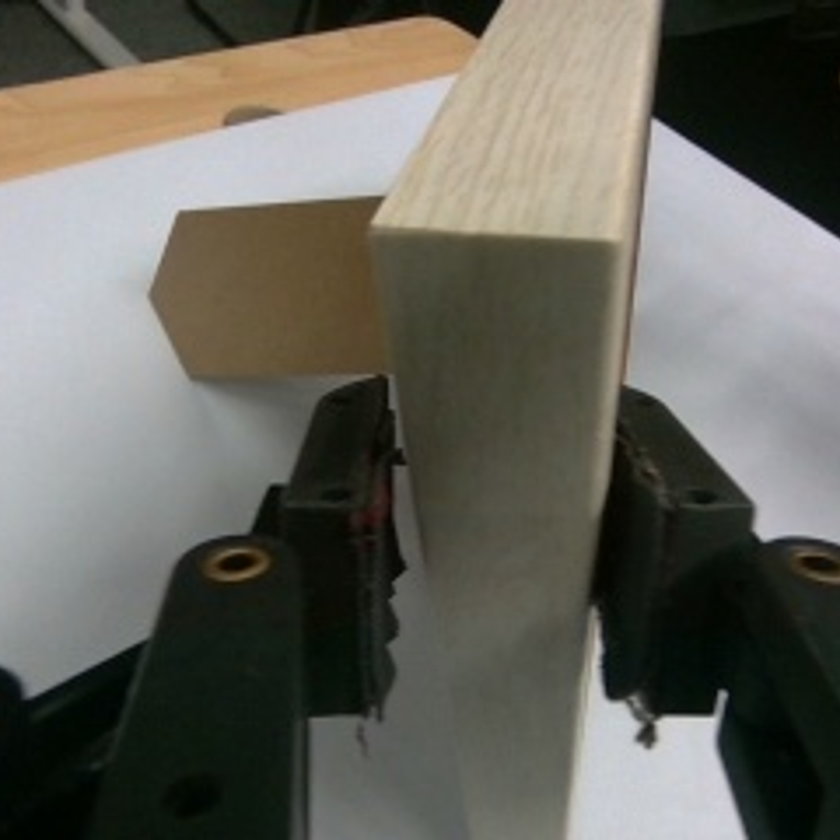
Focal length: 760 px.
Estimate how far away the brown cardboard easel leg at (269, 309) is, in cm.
25.3
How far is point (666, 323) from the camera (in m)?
0.383
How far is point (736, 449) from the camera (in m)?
0.336
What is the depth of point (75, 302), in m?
0.294
